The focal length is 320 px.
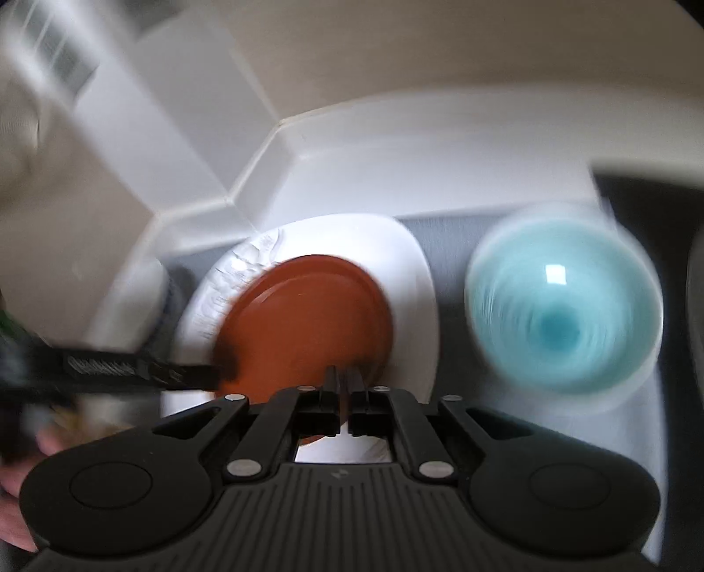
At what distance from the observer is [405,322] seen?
206 millimetres

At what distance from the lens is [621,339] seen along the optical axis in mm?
151

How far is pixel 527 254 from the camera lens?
19.0cm

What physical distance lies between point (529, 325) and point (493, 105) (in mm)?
255

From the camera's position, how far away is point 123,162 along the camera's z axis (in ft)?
1.017

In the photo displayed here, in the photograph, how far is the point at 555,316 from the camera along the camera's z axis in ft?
0.599

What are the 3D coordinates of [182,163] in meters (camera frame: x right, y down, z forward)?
(-0.175, -0.142, 0.309)

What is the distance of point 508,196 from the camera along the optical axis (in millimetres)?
255

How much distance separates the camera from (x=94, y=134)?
274mm

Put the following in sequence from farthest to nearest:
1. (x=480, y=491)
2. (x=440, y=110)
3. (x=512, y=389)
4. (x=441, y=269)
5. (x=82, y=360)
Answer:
(x=440, y=110), (x=441, y=269), (x=512, y=389), (x=82, y=360), (x=480, y=491)

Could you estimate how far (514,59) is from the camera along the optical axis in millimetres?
240

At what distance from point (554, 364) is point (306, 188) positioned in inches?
12.58

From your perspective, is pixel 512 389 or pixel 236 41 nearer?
pixel 512 389

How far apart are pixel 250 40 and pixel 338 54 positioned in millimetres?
107

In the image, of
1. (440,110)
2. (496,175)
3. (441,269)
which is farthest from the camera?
(440,110)

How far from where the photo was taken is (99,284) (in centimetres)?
32.6

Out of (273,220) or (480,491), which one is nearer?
(480,491)

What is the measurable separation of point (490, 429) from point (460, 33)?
34.7cm

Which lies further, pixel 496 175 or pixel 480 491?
pixel 496 175

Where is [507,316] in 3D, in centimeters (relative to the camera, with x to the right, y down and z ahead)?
(10.4, 1.4, 19.0)

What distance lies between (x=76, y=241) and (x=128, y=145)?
0.416 ft

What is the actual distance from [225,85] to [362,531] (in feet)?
1.335

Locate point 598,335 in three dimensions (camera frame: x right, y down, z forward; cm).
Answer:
(16.2, 2.6, 16.1)
